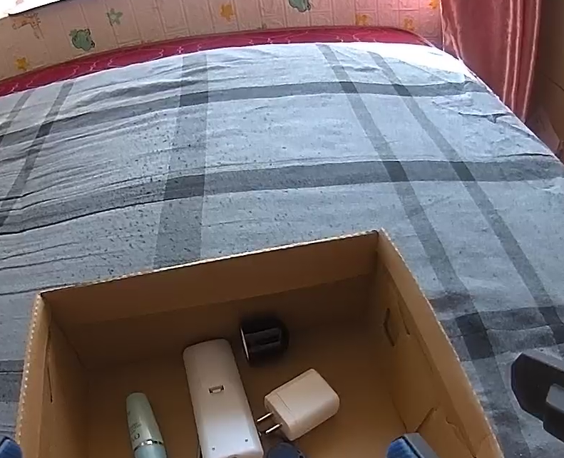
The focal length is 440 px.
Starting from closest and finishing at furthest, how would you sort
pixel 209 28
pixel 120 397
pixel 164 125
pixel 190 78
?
pixel 120 397
pixel 164 125
pixel 190 78
pixel 209 28

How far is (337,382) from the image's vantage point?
14.94 inches

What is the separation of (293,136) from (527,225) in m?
0.39

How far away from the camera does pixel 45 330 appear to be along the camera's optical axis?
311 millimetres

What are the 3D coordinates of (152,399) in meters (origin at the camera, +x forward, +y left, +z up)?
(0.363, 0.115, -0.154)

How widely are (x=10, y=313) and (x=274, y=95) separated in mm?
621

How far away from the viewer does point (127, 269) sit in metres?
0.50

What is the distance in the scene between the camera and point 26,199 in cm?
63.1

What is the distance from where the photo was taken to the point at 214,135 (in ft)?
2.40

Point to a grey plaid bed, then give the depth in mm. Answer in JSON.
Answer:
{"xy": [137, 177], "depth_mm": 645}

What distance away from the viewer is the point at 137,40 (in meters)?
1.30

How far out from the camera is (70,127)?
793mm

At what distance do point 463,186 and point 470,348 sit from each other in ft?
0.96

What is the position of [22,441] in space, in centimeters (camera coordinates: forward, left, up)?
(21.9, 16.3, -13.2)

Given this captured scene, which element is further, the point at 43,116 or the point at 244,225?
the point at 43,116

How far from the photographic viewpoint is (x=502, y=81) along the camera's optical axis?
1281 mm

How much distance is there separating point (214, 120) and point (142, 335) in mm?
495

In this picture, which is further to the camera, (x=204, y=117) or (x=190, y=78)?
(x=190, y=78)
